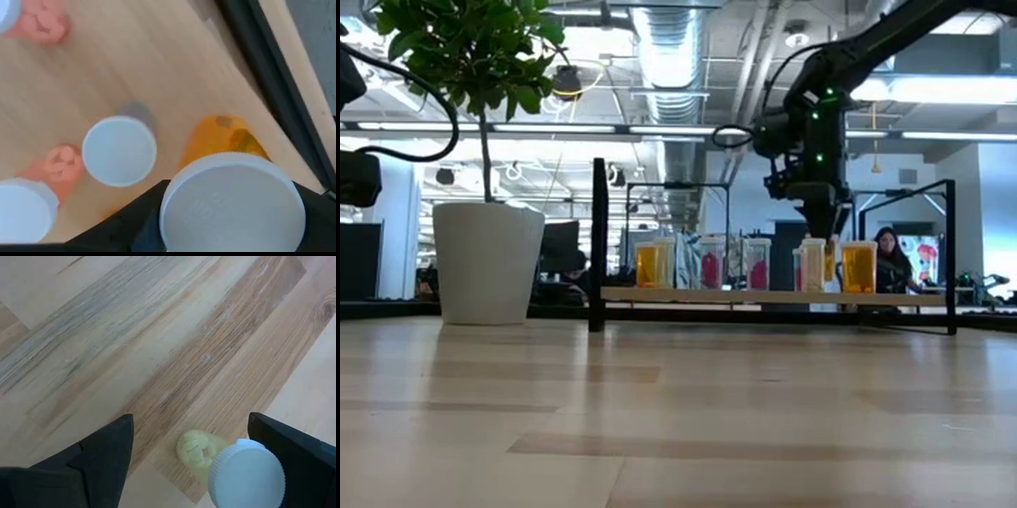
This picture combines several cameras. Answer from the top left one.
Question: which way in the cam pic up or down so the jaws face the large orange bottle at 221,173
Options: up | down
Answer: up

Question: The large orange bottle at 221,173, left or right of the fingertips, and how much?
Answer: Left: 4 mm

